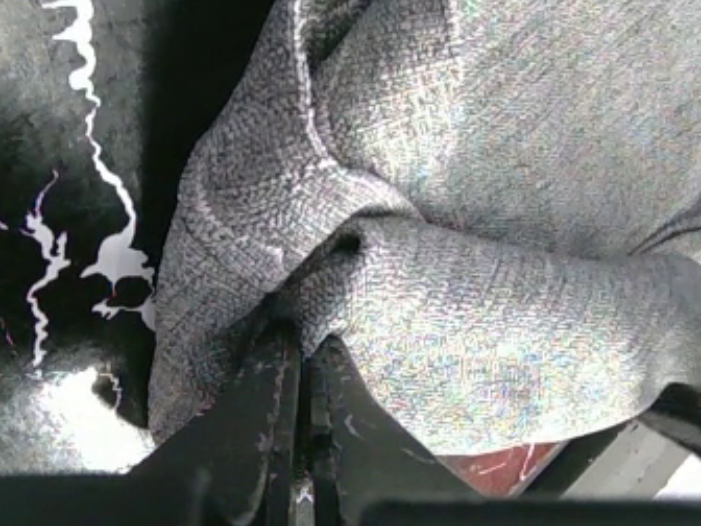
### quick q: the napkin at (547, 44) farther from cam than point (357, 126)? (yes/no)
Yes

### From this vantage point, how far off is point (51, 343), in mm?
120

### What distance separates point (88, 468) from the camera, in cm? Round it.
14

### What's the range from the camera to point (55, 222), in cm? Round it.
11

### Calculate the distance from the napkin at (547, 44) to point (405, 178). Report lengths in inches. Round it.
2

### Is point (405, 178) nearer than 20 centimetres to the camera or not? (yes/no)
Yes

